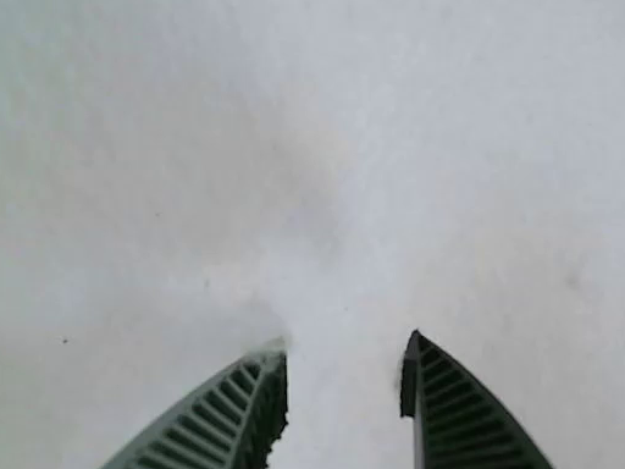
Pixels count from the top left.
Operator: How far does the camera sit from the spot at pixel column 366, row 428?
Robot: 17.4 cm
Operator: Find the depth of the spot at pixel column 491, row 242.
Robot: 17.8 cm
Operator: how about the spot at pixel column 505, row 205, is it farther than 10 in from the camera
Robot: no
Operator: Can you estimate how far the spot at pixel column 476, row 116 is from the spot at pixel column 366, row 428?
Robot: 10.5 cm
